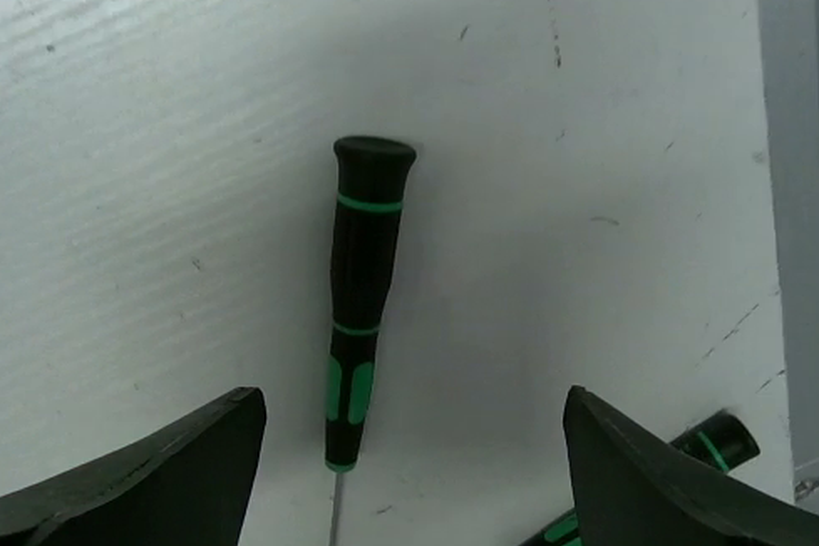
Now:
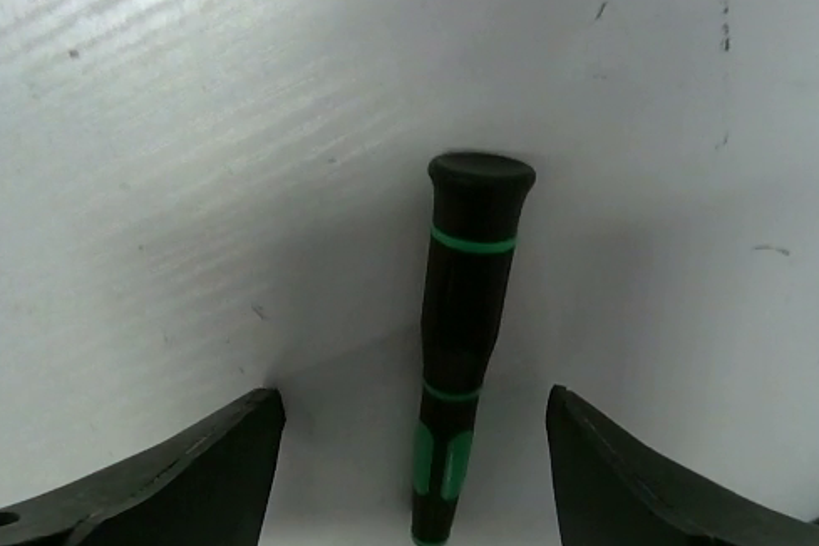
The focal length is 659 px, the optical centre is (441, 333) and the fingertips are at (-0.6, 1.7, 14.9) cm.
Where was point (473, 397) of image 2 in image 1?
[373, 332]
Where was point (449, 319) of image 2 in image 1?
[352, 265]
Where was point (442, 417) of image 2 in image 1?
[348, 349]
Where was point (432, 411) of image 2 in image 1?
[342, 346]
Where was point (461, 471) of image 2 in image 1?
[365, 398]
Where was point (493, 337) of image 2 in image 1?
[387, 282]
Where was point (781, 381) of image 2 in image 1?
[622, 327]
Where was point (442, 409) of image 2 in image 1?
[349, 343]
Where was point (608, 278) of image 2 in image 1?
[479, 240]
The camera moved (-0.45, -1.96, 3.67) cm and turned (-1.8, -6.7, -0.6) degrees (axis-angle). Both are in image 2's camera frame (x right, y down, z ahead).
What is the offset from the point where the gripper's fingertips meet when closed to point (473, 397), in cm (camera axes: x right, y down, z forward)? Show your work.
In image 1: (373, 332)
Lens distortion: small
Without the rotation = (373, 332) rotated by (1.8, 6.7, 0.6) degrees = (450, 311)
Parallax in y = 311 - 397 = -86 px
Pixels from centre = 311 - 333 = -22 px
Depth = (focal length * move down - pixels from centre * move ahead) / parallax = (659 * (-1.96) - (-22) * 3.67) / (-86) = (-1291.64 - (-80.74)) / (-86) = -1210.9 / (-86) = 14.1 cm
Right of the camera = (x - centre x) * depth / focal length = (473 - 441) * 14.1 / 659 = 0.7 cm
Down from the camera = (y - centre y) * depth / focal length = (397 - 333) * 14.1 / 659 = 1.4 cm
Offset = (right, down, depth) - fingertips = (0.7, 1.4, 14.1) - (-0.6, 1.7, 14.9) = (1.3, -0.3, -0.8) cm
Between the fingers? yes
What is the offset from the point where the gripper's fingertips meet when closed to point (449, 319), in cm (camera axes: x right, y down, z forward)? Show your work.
In image 1: (352, 265)
Lens distortion: small
Without the rotation = (352, 265) rotated by (1.8, 6.7, 0.6) degrees = (430, 244)
Parallax in y = 244 - 319 = -75 px
Pixels from centre = 244 - 333 = -89 px
Depth = (focal length * move down - pixels from centre * move ahead) / parallax = (659 * (-1.96) - (-89) * 3.67) / (-75) = (-1291.64 - (-326.63)) / (-75) = -965.01 / (-75) = 12.9 cm
Right of the camera = (x - centre x) * depth / focal length = (449 - 441) * 12.9 / 659 = 0.2 cm
Down from the camera = (y - centre y) * depth / focal length = (319 - 333) * 12.9 / 659 = -0.3 cm
Offset = (right, down, depth) - fingertips = (0.2, -0.3, 12.9) - (-0.6, 1.7, 14.9) = (0.8, -2.0, -2.0) cm
Between the fingers? no
